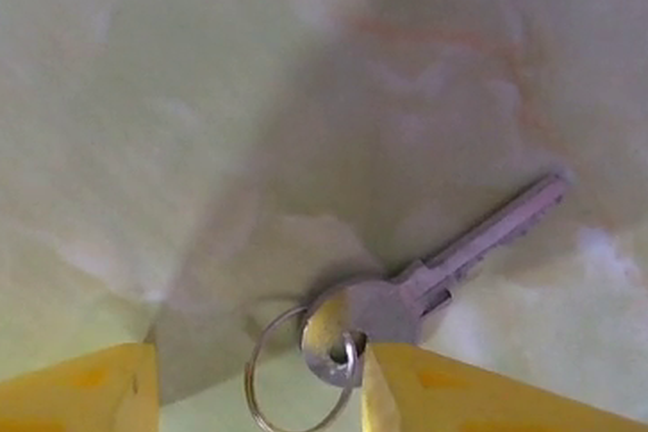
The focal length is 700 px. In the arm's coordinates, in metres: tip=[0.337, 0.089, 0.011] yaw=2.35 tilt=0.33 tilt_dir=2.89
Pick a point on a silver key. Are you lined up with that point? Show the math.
Silver key: pixel (441, 274)
Where the gripper would land: (258, 331)
Offset right in the picture ≈ 0.026 m
Offset up in the picture ≈ 0.005 m
Picture right, in the arm's axes = (cos(yaw), sin(yaw)) = (cos(2.35), sin(2.35)) = (-0.703, 0.711)
Picture up, in the arm's axes = (-sin(yaw), cos(yaw)) = (-0.711, -0.703)
Move = offset right × picture right + offset up × picture up = 0.026 × (-0.703, 0.711) + 0.005 × (-0.711, -0.703) = (-0.022, 0.015) m
Target = tip + move = (0.337, 0.089) + (-0.022, 0.015) = (0.315, 0.104) m
Distance to move = √((-0.022)² + 0.015²) = 0.027 m
Lined up (within 0.02 m)? 0.027 ≥ 0.02, so no
